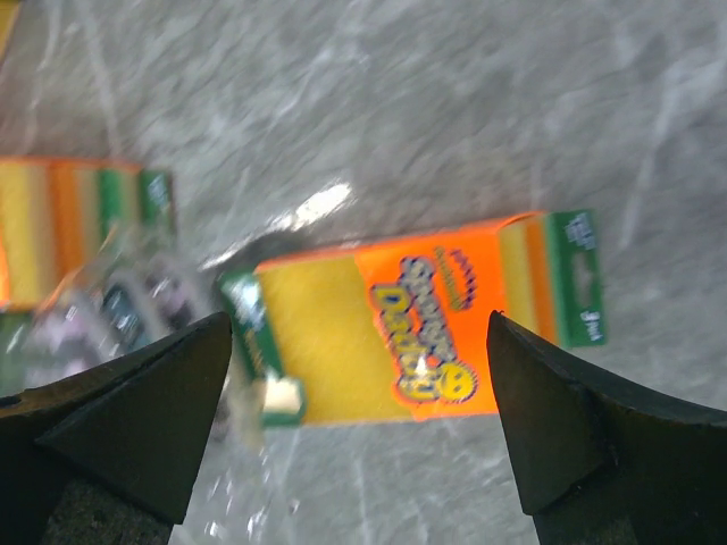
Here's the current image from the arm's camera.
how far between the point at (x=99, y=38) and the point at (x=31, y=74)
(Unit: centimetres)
5.4 centimetres
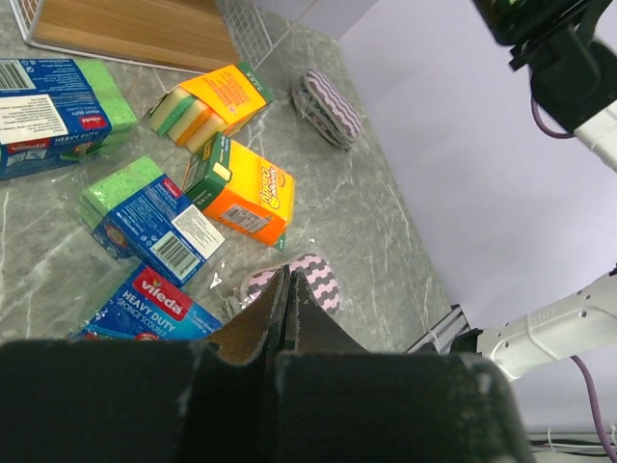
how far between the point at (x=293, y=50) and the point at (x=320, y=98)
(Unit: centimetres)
18.1 centimetres
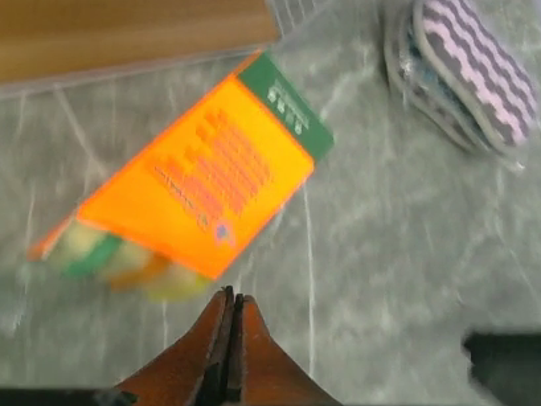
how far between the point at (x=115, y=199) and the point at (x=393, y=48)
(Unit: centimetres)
28.4 centimetres
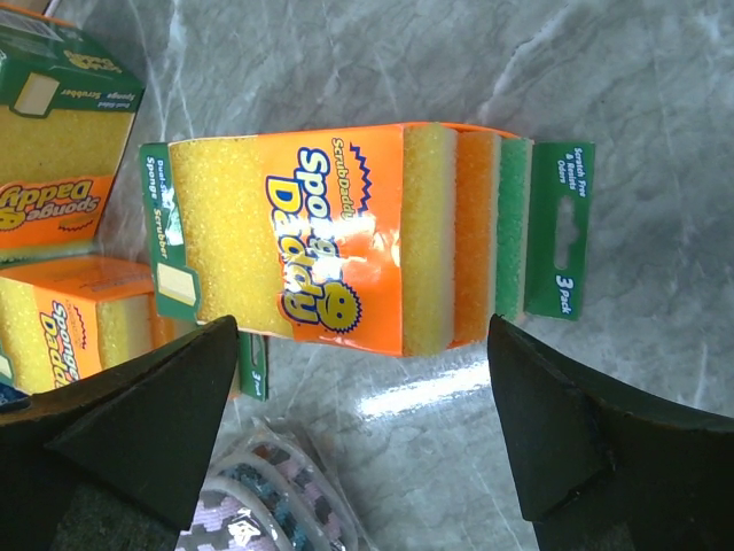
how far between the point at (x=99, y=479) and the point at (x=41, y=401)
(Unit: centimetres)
1.8 centimetres
